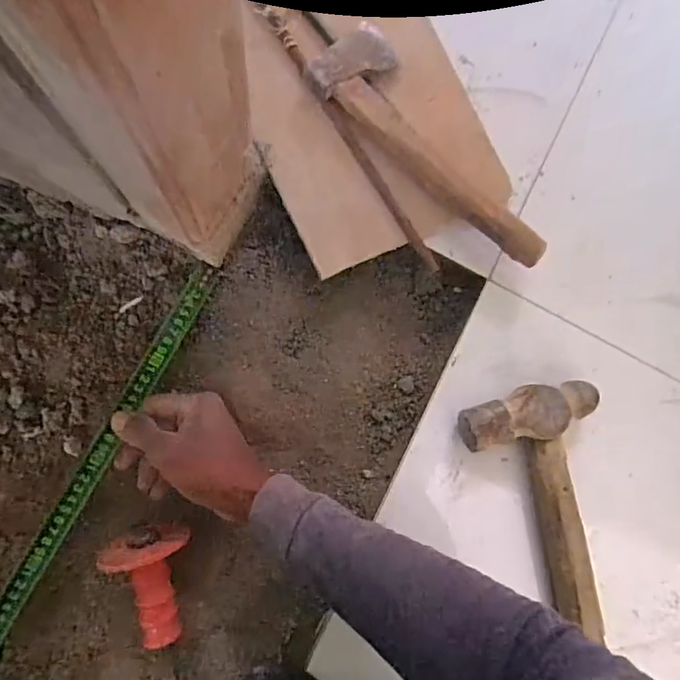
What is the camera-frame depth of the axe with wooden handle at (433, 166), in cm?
49.9
